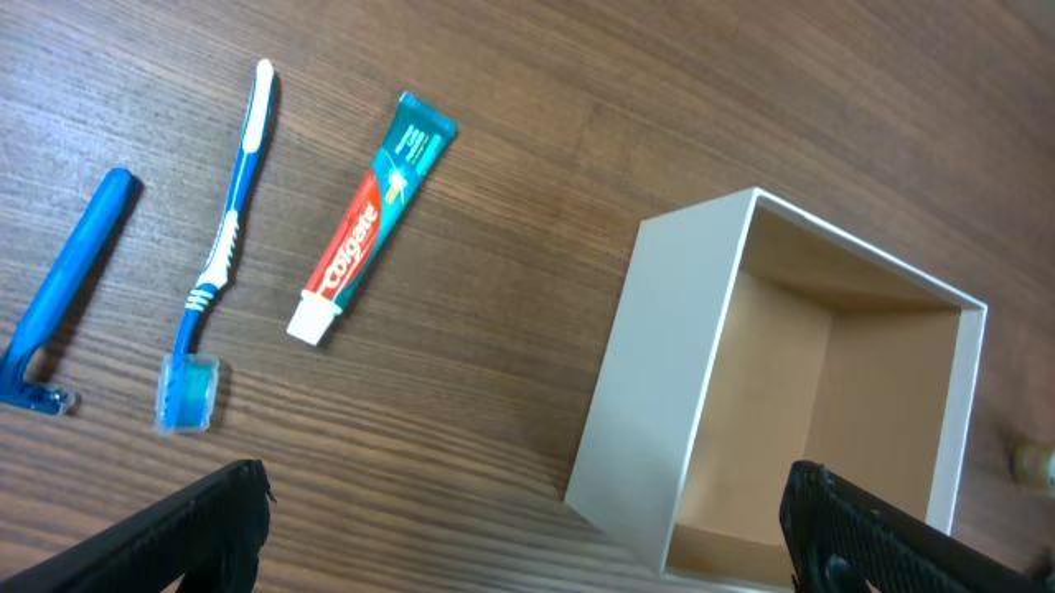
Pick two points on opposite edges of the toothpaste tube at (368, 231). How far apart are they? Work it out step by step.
Real span ≈ 14.3 cm
Edge pixels: (311, 343), (431, 110)
Apparent span = √((431 - 311)² + (343 - 110)²) = 262 px
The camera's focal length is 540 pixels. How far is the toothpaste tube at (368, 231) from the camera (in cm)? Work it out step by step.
Depth = focal length × real span / apparent span = 540 × 14.3 / 262 = 29.5 cm
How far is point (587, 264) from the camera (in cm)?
33.6
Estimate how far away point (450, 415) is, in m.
0.302
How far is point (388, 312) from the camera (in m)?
0.292
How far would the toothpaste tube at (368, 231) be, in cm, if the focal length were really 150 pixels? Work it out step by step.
Depth = focal length × real span / apparent span = 150 × 14.3 / 262 = 8.2 cm
